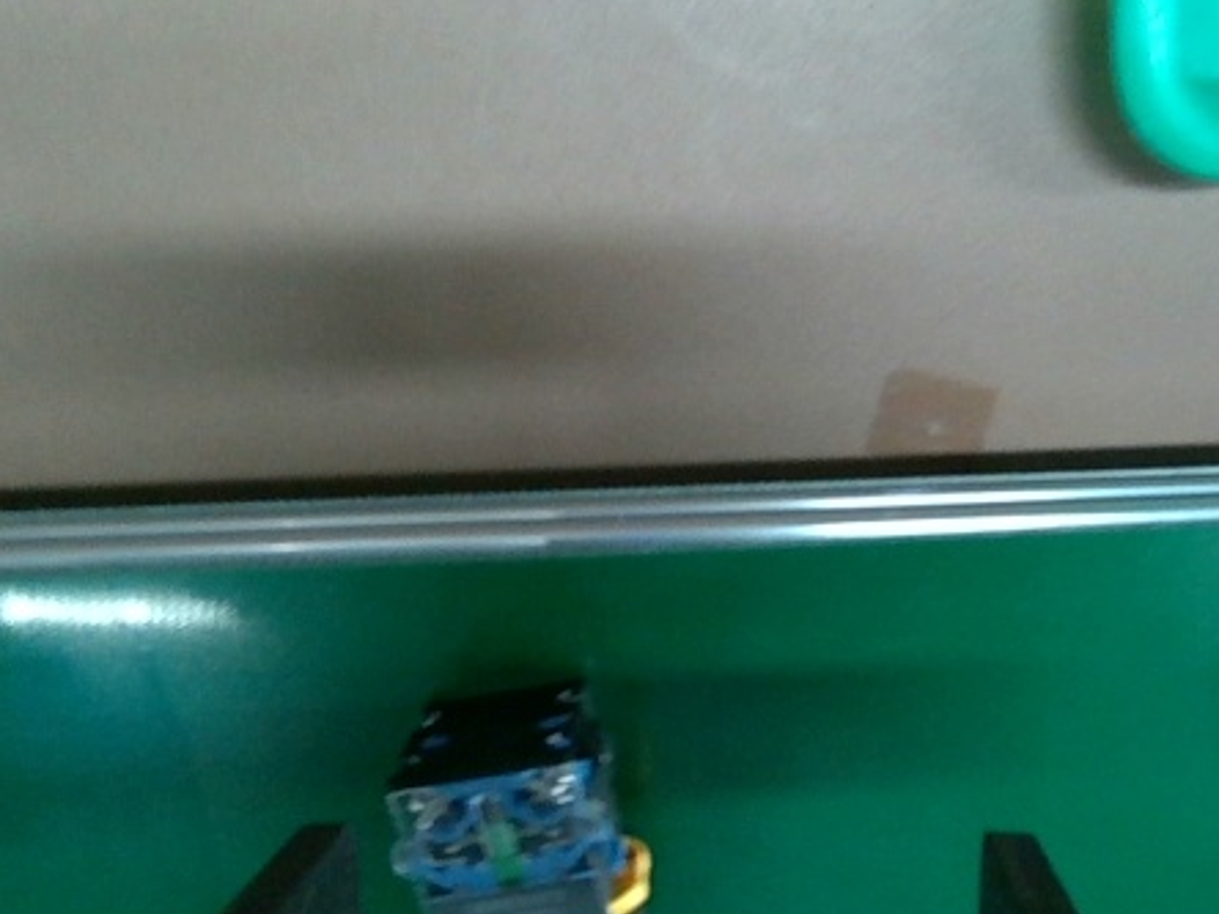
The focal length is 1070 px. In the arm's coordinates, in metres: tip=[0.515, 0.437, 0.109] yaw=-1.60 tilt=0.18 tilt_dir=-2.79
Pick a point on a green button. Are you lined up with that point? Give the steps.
Green button: at (517, 868)
Where the gripper would land: (674, 709)
Error right in the picture ≈ -0.030 m
Error up in the picture ≈ -0.020 m
Picture right, in the arm's axes = (cos(yaw), sin(yaw)) = (cos(-1.60), sin(-1.60)) = (-0.029, -1.000)
Picture up, in the arm's axes = (-sin(yaw), cos(yaw)) = (1.000, -0.029)
Move = error right · picture right + error up · picture up = -0.030 · (-0.029, -1.000) + (-0.020) · (1.000, -0.029) = (-0.019, 0.031) m
Goal = tip + move = (0.515, 0.437) + (-0.019, 0.031) = (0.496, 0.468) m
Distance to move = √((-0.019)² + 0.031²) = 0.036 m
Lined up (within 0.02 m)? 0.036 ≥ 0.02, so no
